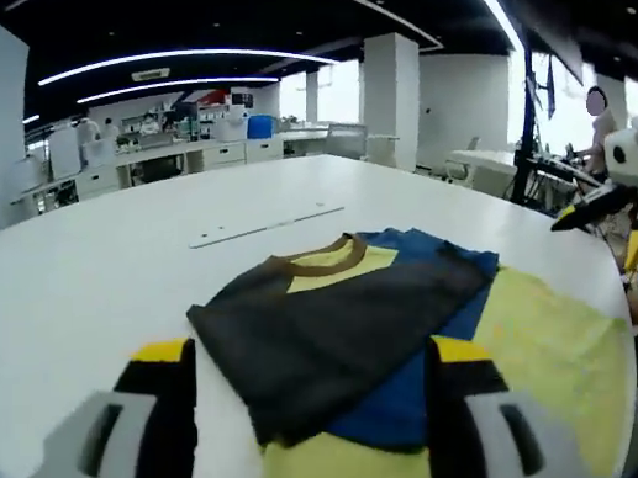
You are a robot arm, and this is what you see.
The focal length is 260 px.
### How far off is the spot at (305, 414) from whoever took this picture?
It's 131mm away.

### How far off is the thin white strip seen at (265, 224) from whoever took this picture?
It's 428mm away.

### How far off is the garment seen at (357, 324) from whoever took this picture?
It's 215mm away.

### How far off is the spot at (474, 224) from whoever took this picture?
It's 438mm away.

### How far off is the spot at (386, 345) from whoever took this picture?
It's 192mm away.

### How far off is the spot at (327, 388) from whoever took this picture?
It's 153mm away.

